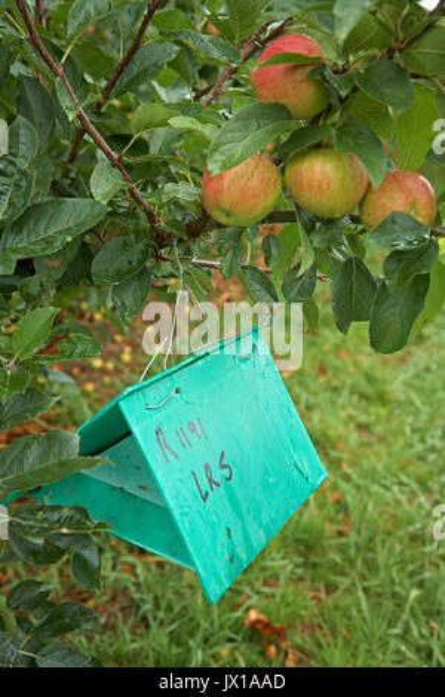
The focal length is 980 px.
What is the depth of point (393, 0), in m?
0.72
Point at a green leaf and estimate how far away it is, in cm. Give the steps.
Position in the image: (248, 134)
Opposite edges: (208, 163), (285, 107)
Apparent span = √((285 − 208)² + (163 − 107)²) = 95 px
Real span ≈ 7.5 cm
Depth = focal length × real span ÷ apparent span = 980 × 7.5 ÷ 95 = 77.4 cm
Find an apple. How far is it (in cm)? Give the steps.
Position in the image: (291, 77)
Opposite edges: (278, 39), (306, 117)
Apparent span = √((306 − 278)² + (117 − 39)²) = 83 px
Real span ≈ 6.6 cm
Depth = focal length × real span ÷ apparent span = 980 × 6.6 ÷ 83 = 77.9 cm
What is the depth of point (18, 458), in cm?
82.2
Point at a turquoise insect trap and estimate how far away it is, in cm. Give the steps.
Position in the image: (200, 463)
Opposite edges: (94, 516), (292, 407)
Apparent span = √((292 − 94)² + (516 − 407)²) = 226 px
Real span ≈ 23.0 cm
Depth = focal length × real span ÷ apparent span = 980 × 23.0 ÷ 226 = 99.7 cm
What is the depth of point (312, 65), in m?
0.78
